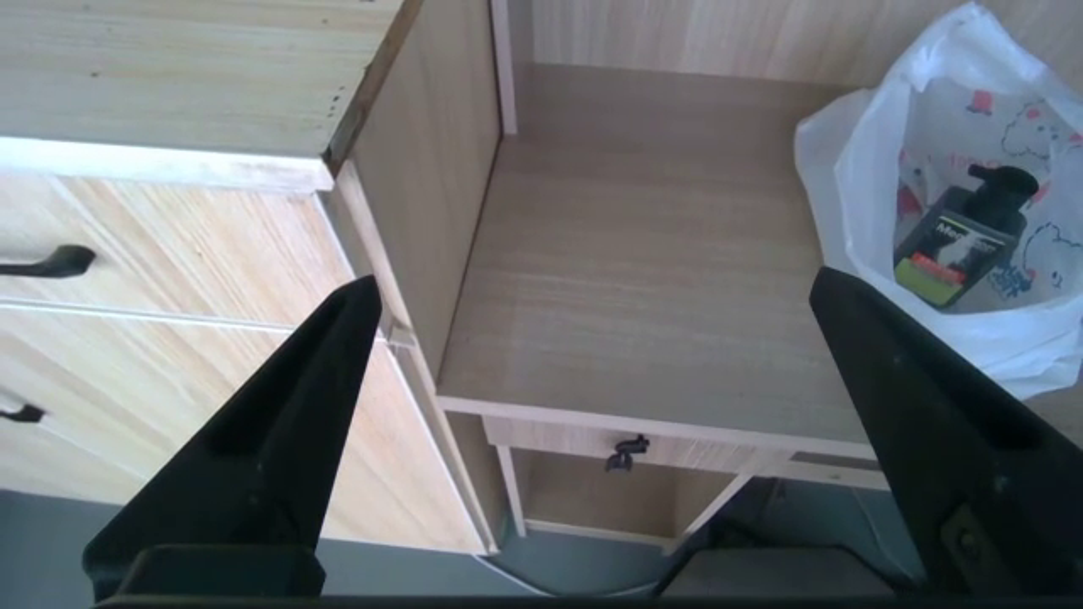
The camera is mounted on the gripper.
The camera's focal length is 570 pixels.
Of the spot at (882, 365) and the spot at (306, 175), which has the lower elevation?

The spot at (306, 175) is lower.

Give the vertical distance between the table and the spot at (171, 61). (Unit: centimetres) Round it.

Its height is 25 cm.

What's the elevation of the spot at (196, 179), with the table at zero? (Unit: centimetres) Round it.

It's 24 cm up.

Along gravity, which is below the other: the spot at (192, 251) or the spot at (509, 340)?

It's the spot at (509, 340).

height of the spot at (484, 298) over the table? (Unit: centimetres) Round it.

Its height is 0 cm.

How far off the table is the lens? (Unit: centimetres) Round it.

The camera is at 42 cm.

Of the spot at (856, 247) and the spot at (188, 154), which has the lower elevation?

The spot at (856, 247) is lower.

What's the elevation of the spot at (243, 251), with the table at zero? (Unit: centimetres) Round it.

It's 19 cm up.

